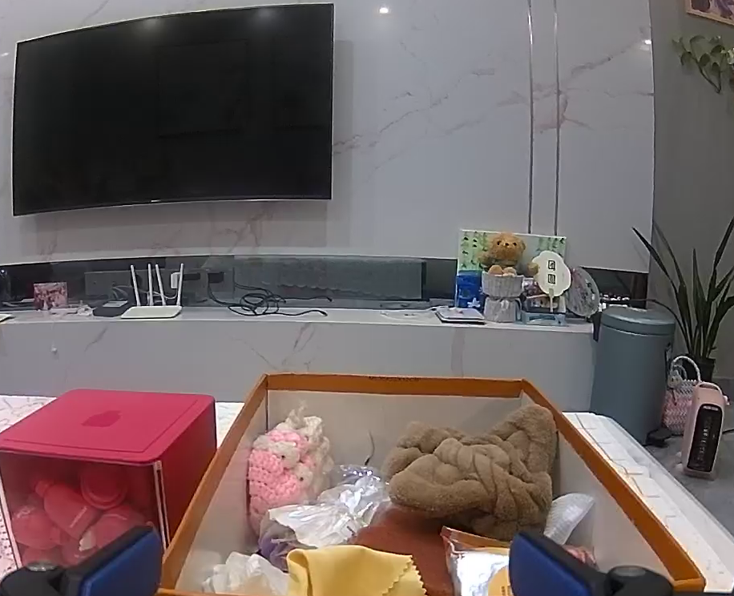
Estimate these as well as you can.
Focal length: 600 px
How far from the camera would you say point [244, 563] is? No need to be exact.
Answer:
Around 0.29 metres.
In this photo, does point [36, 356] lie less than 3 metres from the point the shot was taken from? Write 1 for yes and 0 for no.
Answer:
1
